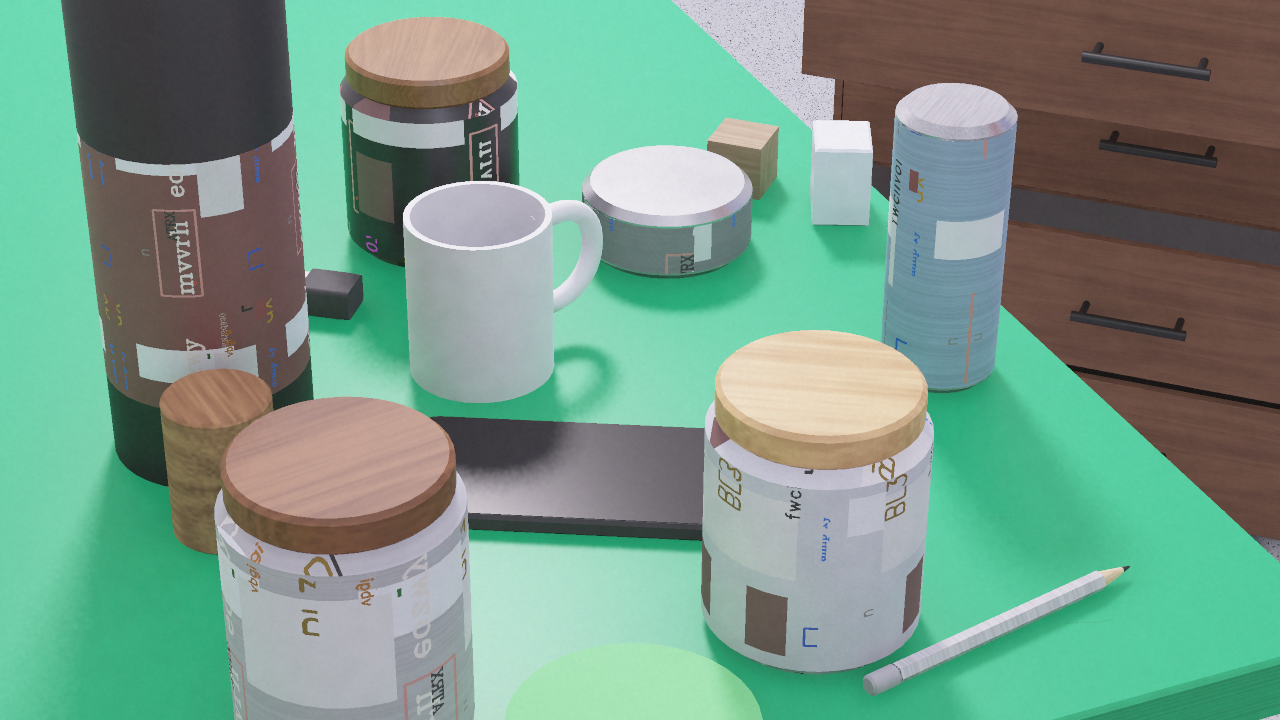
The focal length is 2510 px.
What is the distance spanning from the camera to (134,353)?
1046 mm

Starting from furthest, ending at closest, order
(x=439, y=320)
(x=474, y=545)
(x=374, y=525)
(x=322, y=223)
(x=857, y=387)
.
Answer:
(x=322, y=223) → (x=439, y=320) → (x=474, y=545) → (x=857, y=387) → (x=374, y=525)

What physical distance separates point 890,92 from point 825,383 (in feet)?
5.74

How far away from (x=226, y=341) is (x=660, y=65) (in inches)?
18.88

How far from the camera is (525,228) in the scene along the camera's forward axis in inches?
45.37

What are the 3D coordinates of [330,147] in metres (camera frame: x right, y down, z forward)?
(-0.167, -0.115, 1.358)

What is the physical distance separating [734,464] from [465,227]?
0.28m

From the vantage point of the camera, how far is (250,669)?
88.7 centimetres

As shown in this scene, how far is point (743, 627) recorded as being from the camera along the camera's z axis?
37.84 inches

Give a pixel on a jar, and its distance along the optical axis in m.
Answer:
[815,501], 0.919 m

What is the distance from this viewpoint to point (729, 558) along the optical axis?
0.95 meters

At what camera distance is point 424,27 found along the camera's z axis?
4.075 feet

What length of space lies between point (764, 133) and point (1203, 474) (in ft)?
4.85

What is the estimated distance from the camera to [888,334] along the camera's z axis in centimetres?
114.3

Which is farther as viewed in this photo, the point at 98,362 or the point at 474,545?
the point at 98,362

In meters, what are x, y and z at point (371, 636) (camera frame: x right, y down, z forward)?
(-0.092, 0.095, 0.865)

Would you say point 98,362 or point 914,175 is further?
point 98,362

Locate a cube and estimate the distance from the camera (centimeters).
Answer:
(749, 150), 129.5 centimeters

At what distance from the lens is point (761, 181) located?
130.4cm
